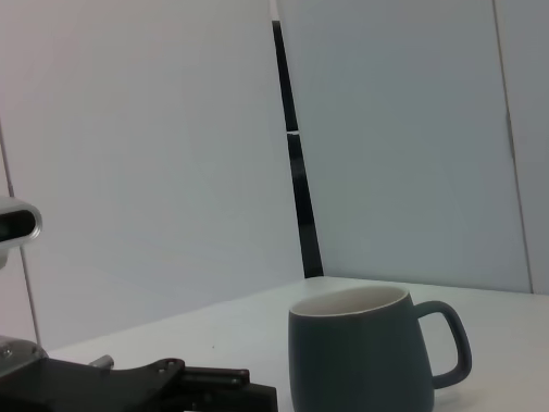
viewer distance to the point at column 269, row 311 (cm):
84.7
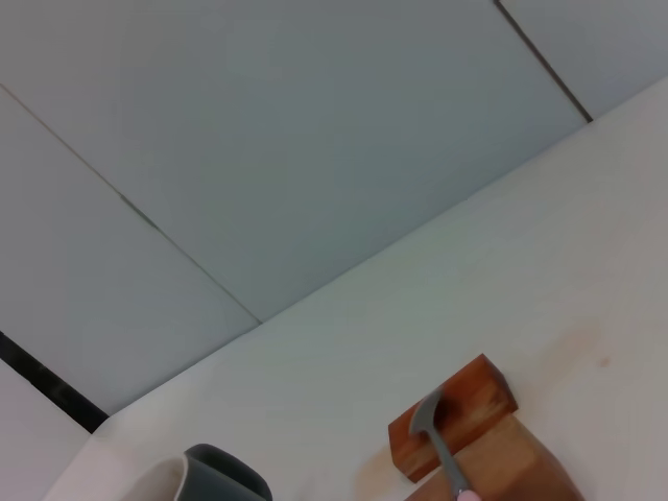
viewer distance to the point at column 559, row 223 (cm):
37.6
